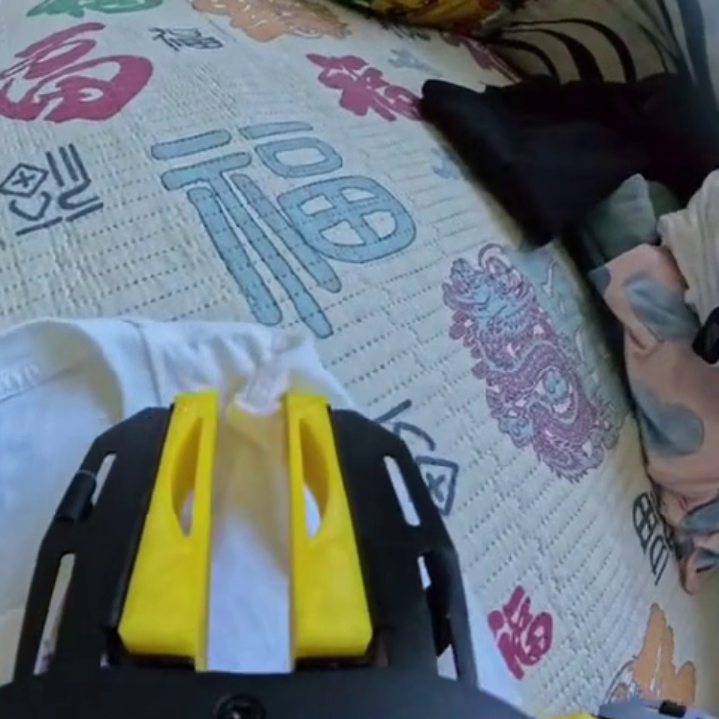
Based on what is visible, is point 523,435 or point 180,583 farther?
point 523,435

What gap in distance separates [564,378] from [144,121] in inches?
13.32

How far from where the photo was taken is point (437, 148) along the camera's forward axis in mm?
348

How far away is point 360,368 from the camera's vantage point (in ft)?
0.709

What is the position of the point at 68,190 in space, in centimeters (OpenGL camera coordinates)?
(-16.3, 10.3, -19.2)

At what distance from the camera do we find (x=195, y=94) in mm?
267

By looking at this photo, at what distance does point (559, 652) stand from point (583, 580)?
4.6 cm

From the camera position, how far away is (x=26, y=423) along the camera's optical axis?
13.7 centimetres

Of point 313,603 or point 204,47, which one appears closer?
point 313,603

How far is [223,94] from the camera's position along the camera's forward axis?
27.8 centimetres

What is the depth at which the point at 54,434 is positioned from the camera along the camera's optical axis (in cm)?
14.2

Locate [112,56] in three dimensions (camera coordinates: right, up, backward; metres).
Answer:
(-0.192, 0.270, -0.263)

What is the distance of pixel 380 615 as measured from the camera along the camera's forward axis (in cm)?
6.4

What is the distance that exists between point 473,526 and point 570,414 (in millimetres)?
116

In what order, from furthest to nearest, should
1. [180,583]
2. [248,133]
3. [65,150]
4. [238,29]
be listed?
[238,29]
[248,133]
[65,150]
[180,583]

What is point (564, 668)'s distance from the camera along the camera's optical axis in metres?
0.195

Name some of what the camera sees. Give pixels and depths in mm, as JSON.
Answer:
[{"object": "patterned bedspread", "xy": [157, 162], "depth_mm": 225}, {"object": "black garment", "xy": [561, 139], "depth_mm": 352}]

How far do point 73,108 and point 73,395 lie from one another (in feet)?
0.729
